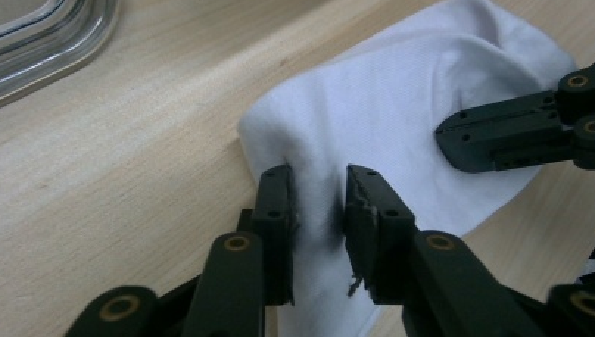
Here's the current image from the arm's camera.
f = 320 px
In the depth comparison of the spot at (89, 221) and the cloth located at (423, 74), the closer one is the spot at (89, 221).
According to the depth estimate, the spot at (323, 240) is 9 centimeters from the camera.
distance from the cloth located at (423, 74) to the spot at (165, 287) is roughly 12 centimeters
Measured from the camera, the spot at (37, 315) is 9 centimeters away.
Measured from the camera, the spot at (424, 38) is 11 centimeters away.
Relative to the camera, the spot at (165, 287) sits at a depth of 10 centimeters.
